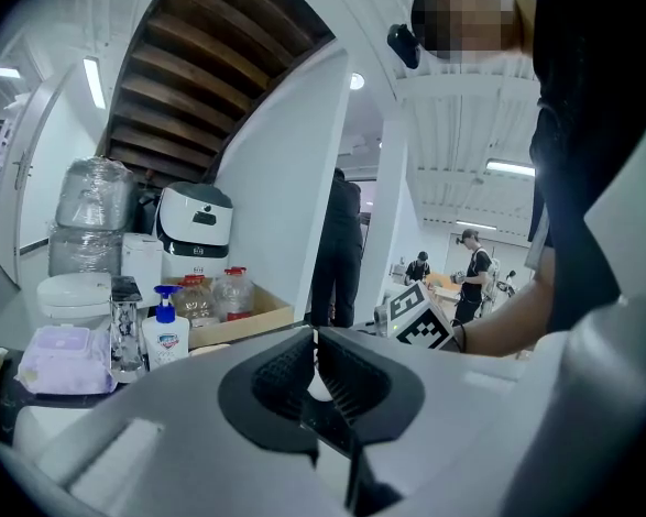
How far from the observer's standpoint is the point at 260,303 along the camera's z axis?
1.059 m

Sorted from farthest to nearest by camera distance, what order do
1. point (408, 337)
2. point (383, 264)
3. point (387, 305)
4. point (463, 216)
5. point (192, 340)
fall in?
point (463, 216) > point (383, 264) > point (192, 340) > point (387, 305) > point (408, 337)

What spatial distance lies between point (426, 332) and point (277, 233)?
0.954m

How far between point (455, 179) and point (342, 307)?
9.996 feet

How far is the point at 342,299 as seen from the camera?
1.342 meters

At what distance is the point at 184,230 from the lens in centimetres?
86.6

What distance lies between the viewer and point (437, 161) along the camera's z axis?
2.263 metres

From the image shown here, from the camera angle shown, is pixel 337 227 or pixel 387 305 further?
pixel 337 227

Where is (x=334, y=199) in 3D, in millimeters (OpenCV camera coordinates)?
(88, -462, 1254)

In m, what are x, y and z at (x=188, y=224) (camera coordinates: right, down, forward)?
(-0.867, -0.208, 0.883)

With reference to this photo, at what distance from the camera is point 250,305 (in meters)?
1.038

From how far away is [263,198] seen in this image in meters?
1.120

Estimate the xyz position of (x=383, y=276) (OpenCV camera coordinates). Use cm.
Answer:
(55.0, 16.8, 146.9)

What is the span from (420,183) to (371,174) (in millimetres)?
3862

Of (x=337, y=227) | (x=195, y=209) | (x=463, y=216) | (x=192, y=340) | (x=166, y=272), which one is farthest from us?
(x=463, y=216)

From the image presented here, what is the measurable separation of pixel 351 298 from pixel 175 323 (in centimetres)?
125.6

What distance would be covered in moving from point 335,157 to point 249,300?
104.3 cm

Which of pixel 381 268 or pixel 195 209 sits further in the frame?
pixel 381 268

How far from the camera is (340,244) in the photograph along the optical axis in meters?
1.269

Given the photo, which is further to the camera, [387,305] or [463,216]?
[463,216]

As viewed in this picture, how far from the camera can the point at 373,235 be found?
1528 millimetres

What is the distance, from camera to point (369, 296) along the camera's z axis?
152.1 centimetres

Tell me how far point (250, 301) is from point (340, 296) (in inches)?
27.40
